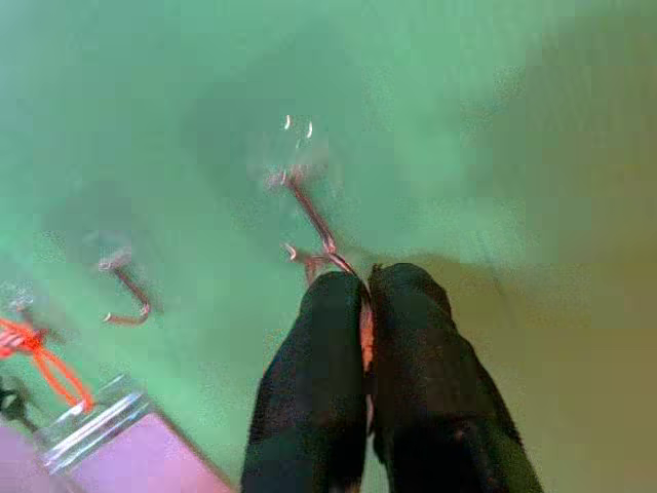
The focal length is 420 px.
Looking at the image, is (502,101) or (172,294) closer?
(502,101)

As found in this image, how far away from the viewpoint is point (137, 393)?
21.5cm

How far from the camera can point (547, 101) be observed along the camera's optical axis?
79 millimetres

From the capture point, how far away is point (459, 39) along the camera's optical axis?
7.9 cm

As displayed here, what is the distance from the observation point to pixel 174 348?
0.586ft

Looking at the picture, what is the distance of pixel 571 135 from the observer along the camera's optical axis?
0.264 ft

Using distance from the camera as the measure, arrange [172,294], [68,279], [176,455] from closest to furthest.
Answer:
[172,294] < [68,279] < [176,455]

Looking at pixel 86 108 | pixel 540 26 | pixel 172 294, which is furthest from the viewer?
pixel 172 294

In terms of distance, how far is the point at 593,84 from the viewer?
75 mm

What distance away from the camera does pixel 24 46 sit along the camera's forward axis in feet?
0.388

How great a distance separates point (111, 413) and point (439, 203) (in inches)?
8.23

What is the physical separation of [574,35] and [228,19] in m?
0.069

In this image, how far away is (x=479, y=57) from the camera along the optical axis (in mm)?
79

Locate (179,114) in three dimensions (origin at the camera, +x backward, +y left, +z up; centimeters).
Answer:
(-11.1, 4.0, 3.4)

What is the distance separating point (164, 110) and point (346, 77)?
0.173 ft

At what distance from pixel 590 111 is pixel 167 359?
0.180 m

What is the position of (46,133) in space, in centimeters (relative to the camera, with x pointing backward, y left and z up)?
(-13.4, 9.2, 3.5)

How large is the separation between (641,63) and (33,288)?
0.235 m

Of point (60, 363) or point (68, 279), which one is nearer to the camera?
point (68, 279)

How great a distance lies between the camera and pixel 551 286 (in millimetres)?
99

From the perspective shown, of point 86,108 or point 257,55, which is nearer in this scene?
point 257,55

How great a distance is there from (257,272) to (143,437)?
0.487ft

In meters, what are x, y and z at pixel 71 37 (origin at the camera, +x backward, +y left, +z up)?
(-0.110, 0.069, 0.054)
